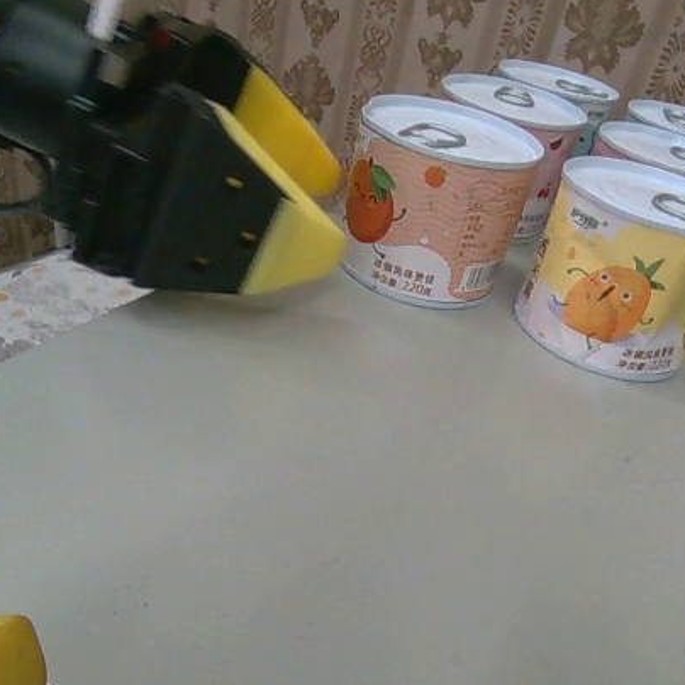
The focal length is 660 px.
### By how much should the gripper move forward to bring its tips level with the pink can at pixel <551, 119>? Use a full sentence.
Counting only the direction the gripper points, the pink can at pixel <551, 119> is ahead of the jaw tips by 27.2 centimeters.

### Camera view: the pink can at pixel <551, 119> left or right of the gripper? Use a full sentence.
Compared with the jaws, the pink can at pixel <551, 119> is off to the right.

